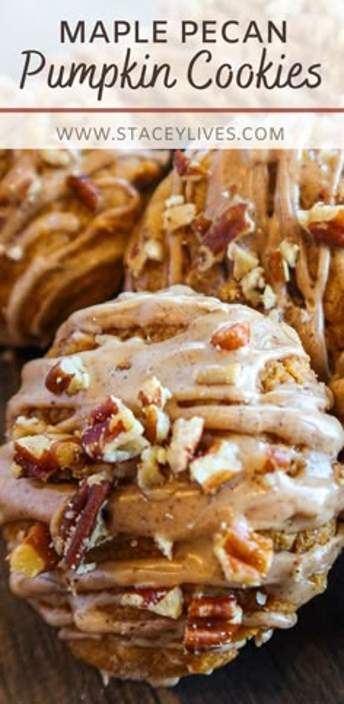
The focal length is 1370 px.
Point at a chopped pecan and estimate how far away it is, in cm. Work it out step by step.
Position in the image: (82, 520)
Opposite edges: (67, 565), (99, 475)
Apparent size = √((99 − 67)² + (565 − 475)²) = 96 px
Physical size ≈ 1.8 cm
Distance = focal length × physical size / apparent size = 1370 × 1.8 / 96 = 25.7 cm
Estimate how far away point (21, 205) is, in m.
0.33
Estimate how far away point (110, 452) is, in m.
0.25
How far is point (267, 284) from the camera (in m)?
0.29
